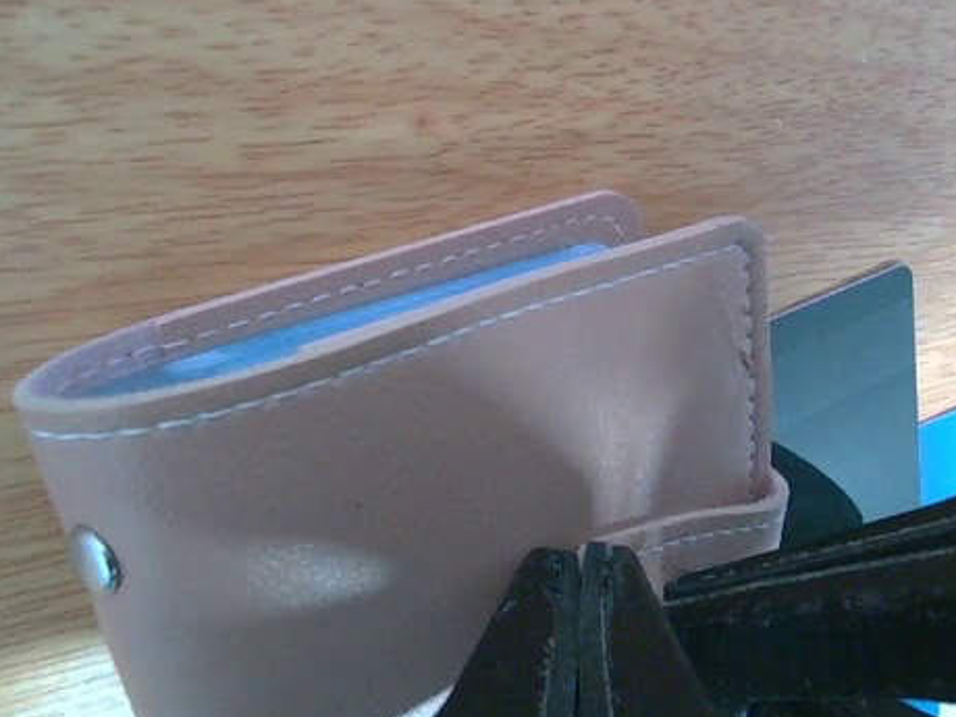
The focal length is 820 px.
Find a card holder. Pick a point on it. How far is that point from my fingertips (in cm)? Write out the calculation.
Where the fingertips would meet: at (578, 593), depth: about 9.5 cm
Card holder: at (300, 520), depth: about 8.1 cm
Ahead = object depth - fingertip depth = 8.1 - 9.5 = -1.4 cm
Right of the fingertips: about -2.8 cm
Down from the fingertips: about -1.2 cm
Straight-line distance = sqrt(ahead^2 + right^2 + down^2) = sqrt((-1.4)^2 + (-2.8)^2 + (-1.2)^2) = 3.4 cm
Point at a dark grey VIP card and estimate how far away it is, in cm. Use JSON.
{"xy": [844, 348], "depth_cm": 13.5}
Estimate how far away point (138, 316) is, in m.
0.08
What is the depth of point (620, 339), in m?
0.10
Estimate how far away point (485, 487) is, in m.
0.09
